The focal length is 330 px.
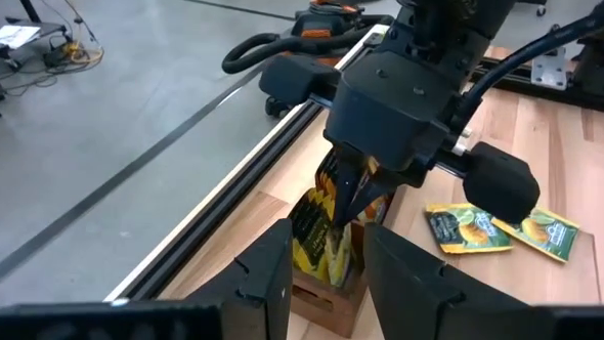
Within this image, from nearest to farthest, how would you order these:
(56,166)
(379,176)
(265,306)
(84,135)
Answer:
(265,306), (379,176), (56,166), (84,135)

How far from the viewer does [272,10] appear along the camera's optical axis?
126.06 inches

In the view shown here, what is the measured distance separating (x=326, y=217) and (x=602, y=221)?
1.060ft

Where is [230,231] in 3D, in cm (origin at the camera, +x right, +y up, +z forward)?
(-7.7, -6.7, 35.5)

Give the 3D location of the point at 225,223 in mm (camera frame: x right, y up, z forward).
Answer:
(-84, -59, 363)

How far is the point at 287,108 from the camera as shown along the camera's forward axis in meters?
1.926

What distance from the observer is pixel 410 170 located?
211mm

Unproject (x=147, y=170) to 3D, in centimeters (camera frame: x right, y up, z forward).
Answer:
(-76.4, -0.3, 163.6)

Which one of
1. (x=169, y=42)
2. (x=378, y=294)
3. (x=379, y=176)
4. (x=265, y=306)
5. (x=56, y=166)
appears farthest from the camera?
(x=169, y=42)

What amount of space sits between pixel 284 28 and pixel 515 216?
9.791 feet

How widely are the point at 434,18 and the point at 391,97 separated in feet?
0.211

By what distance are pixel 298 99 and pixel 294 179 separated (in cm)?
19.6

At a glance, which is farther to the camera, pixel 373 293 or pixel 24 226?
pixel 24 226

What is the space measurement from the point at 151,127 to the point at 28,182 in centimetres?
63.4

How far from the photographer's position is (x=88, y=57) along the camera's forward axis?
250.1 cm

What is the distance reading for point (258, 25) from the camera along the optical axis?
2950mm

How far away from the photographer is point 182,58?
250.2 cm

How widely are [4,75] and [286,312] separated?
3.115 m

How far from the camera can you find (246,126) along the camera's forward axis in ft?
6.161

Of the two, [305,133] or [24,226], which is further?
[24,226]

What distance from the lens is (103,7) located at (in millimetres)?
3260

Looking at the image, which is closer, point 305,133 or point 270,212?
point 270,212

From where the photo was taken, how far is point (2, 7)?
2808mm
